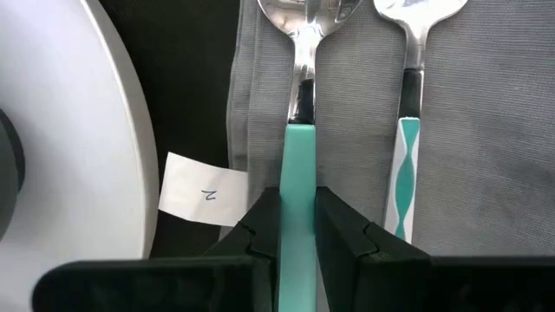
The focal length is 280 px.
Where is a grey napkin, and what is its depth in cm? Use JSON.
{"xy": [486, 130], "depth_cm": 9.4}
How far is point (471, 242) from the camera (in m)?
0.103
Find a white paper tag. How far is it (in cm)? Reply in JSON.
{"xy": [204, 198], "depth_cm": 11.5}
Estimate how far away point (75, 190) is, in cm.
15.3
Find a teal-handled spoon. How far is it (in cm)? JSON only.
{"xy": [298, 35], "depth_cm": 9.9}
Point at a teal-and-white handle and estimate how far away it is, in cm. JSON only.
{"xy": [406, 165], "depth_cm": 9.8}
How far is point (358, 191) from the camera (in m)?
0.112
